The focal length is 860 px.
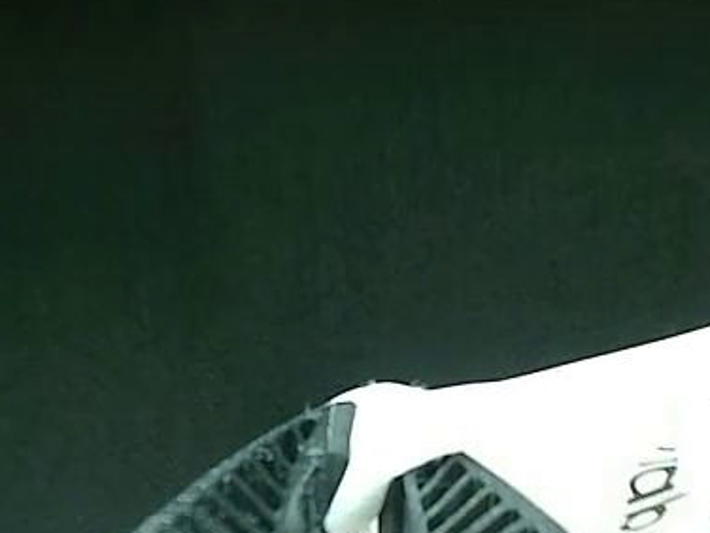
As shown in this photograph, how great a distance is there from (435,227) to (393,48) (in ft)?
0.191

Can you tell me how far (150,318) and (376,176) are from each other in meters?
0.082

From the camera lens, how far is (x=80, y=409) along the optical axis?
10.57 inches

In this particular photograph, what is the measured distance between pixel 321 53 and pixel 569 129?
3.17 inches

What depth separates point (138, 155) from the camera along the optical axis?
27.6 centimetres

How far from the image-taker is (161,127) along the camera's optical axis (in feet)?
0.906

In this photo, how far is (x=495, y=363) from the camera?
25.0 centimetres

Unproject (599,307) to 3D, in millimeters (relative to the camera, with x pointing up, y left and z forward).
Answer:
(-12, -72, 247)

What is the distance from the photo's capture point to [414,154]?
26.4 centimetres

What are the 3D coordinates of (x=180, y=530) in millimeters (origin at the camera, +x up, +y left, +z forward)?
(-30, 20, 101)

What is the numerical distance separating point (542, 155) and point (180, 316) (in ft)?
0.397

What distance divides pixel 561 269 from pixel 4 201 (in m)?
0.174

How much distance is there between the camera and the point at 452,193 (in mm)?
261

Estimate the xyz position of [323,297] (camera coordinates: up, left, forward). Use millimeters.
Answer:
(-10, 9, 263)

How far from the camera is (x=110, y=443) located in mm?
266

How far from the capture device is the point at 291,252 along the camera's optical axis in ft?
0.874

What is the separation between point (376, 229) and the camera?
263mm

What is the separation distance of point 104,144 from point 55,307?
0.052 m
